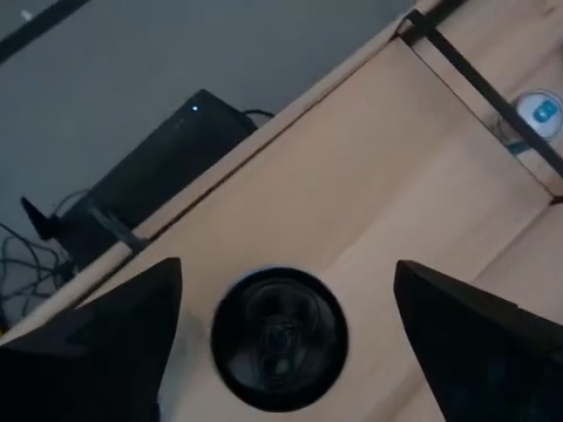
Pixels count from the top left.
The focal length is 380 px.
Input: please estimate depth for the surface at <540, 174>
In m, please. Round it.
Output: 0.4 m.
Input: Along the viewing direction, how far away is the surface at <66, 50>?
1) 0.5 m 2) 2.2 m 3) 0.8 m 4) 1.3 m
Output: 4
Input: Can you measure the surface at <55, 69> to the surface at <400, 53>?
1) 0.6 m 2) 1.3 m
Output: 2
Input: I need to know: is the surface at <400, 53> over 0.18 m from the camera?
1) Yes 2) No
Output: 1
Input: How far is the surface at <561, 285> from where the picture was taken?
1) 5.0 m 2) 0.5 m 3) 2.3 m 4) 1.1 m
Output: 2
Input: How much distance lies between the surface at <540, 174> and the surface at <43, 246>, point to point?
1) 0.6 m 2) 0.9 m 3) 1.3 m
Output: 3
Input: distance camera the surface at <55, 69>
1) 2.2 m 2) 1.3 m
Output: 2
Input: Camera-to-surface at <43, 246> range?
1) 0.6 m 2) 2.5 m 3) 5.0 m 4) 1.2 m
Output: 4
